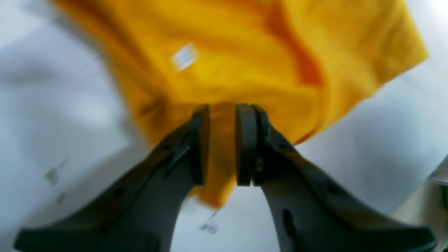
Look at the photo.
true width of the small white label - 0.5 inches
the small white label actual length - 0.8 inches
lens-to-small white label distance - 5.3 inches
